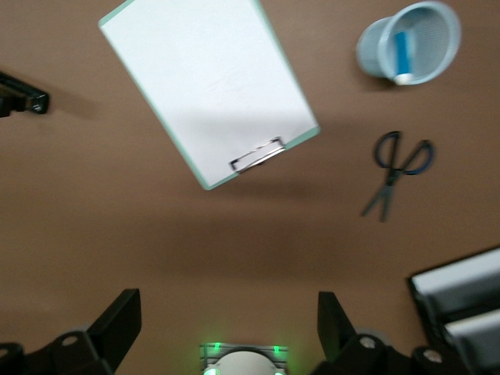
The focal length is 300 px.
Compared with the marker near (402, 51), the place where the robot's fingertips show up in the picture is lower.
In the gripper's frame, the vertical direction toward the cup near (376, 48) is up.
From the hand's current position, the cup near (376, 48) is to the right.
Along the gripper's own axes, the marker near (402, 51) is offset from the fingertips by 0.22 m to the right, 0.22 m up and 0.28 m forward.
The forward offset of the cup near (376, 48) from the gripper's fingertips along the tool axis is 0.24 m.
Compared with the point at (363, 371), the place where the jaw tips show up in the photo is higher.
